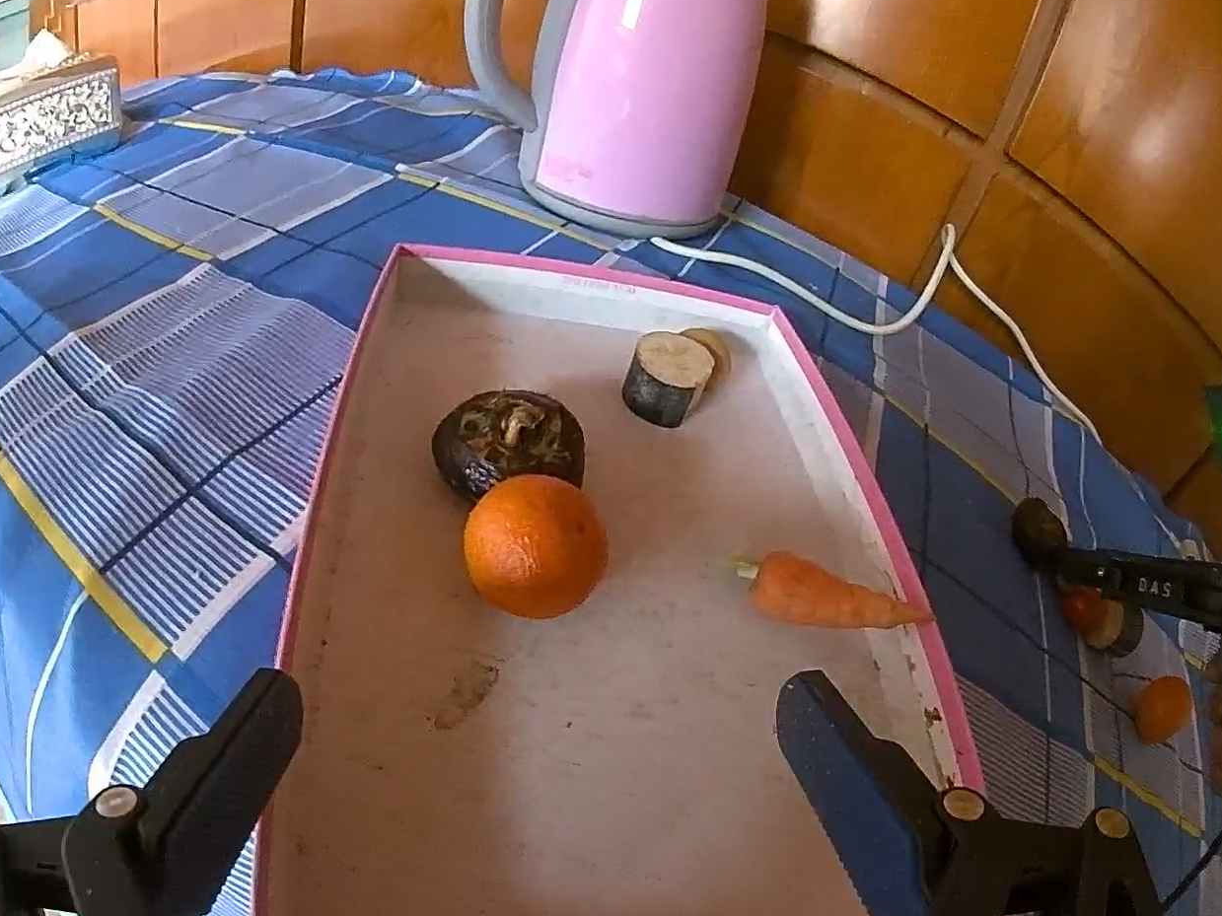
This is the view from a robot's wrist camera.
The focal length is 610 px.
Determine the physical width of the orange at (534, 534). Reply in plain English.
I'd say 0.037 meters.
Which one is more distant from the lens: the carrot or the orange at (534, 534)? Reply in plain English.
Farther: the carrot
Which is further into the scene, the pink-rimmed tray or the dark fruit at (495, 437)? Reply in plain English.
I think the dark fruit.
